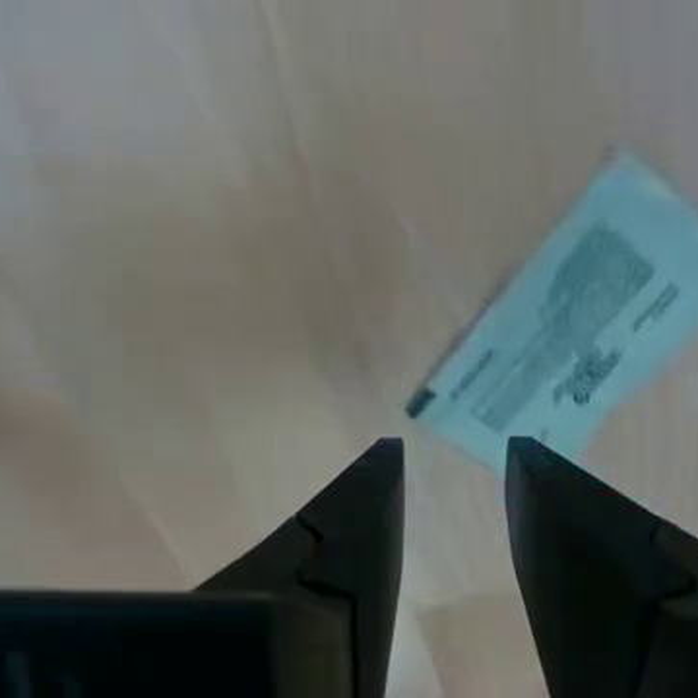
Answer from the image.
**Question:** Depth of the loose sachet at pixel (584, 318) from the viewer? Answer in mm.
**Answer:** 123mm

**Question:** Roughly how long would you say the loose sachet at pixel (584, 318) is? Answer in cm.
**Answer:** 6.5cm

